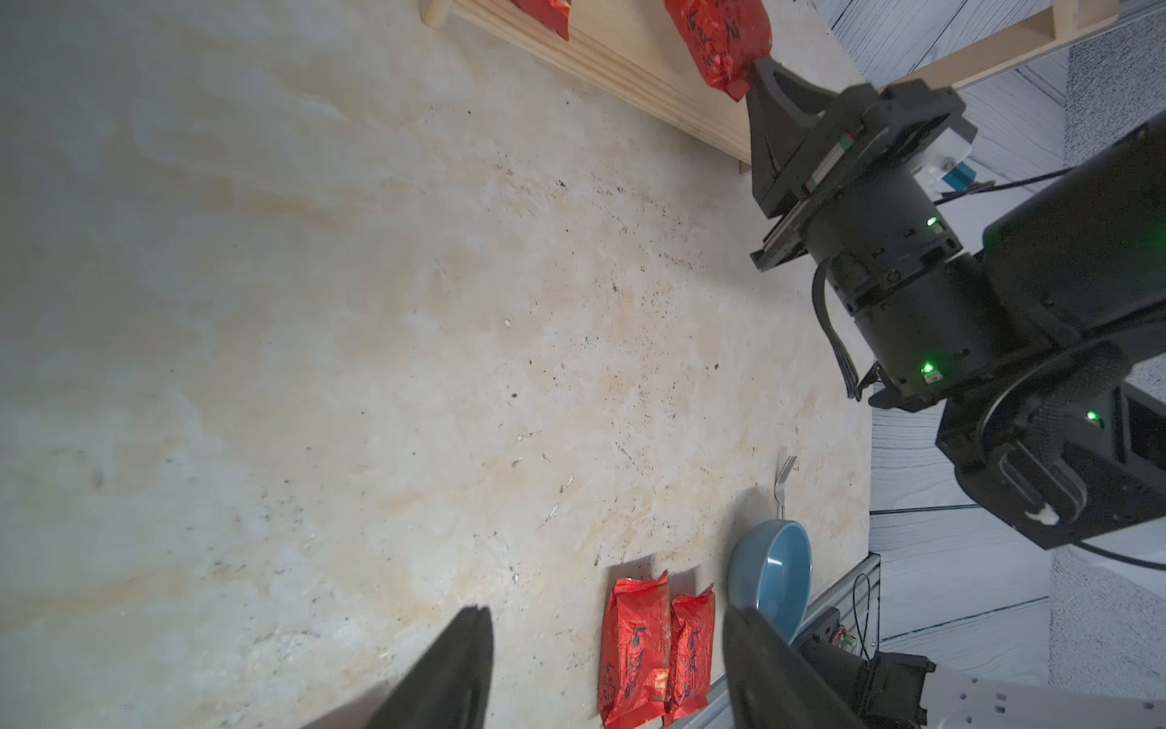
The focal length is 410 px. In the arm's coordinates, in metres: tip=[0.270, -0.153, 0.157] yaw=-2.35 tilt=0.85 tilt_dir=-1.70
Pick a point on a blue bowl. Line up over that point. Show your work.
Blue bowl: at (767, 542)
Spot straight below the gripper: (401, 496)
Offset right in the picture ≈ 0.303 m
Offset up in the picture ≈ -0.083 m
Picture right, in the arm's axes = (cos(yaw), sin(yaw)) = (cos(-2.35), sin(-2.35)) = (-0.703, -0.711)
Picture up, in the arm's axes = (-sin(yaw), cos(yaw)) = (0.711, -0.703)
Move = offset right * picture right + offset up * picture up = 0.303 * (-0.703, -0.711) + (-0.083) * (0.711, -0.703) = (-0.272, -0.157) m
Goal = tip + move = (0.270, -0.153) + (-0.272, -0.157) = (-0.002, -0.310) m
Length of the move = sqrt((-0.272)^2 + (-0.157)^2) = 0.314 m
Lined up to begin with (within 0.02 m)? 0.314 >= 0.02, so no
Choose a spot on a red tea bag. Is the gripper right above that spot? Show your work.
Red tea bag: at (722, 28)
Spot straight below the gripper: (401, 496)
Offset right in the picture ≈ 0.135 m
Offset up in the picture ≈ 0.232 m
Picture right, in the arm's axes = (cos(yaw), sin(yaw)) = (cos(-2.35), sin(-2.35)) = (-0.703, -0.711)
Picture up, in the arm's axes = (-sin(yaw), cos(yaw)) = (0.711, -0.703)
Move = offset right * picture right + offset up * picture up = 0.135 * (-0.703, -0.711) + 0.232 * (0.711, -0.703) = (0.070, -0.259) m
Goal = tip + move = (0.270, -0.153) + (0.070, -0.259) = (0.340, -0.412) m
Length of the move = sqrt(0.070^2 + (-0.259)^2) = 0.268 m
Lined up (within 0.02 m)? 0.268 >= 0.02, so no
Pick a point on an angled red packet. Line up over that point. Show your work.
Angled red packet: at (633, 654)
Spot straight below the gripper: (401, 496)
Offset right in the picture ≈ 0.146 m
Offset up in the picture ≈ -0.124 m
Picture right, in the arm's axes = (cos(yaw), sin(yaw)) = (cos(-2.35), sin(-2.35)) = (-0.703, -0.711)
Picture up, in the arm's axes = (-sin(yaw), cos(yaw)) = (0.711, -0.703)
Move = offset right * picture right + offset up * picture up = 0.146 * (-0.703, -0.711) + (-0.124) * (0.711, -0.703) = (-0.191, -0.017) m
Goal = tip + move = (0.270, -0.153) + (-0.191, -0.017) = (0.079, -0.170) m
Length of the move = sqrt((-0.191)^2 + (-0.017)^2) = 0.192 m
Lined up to begin with (within 0.02 m)? 0.192 >= 0.02, so no
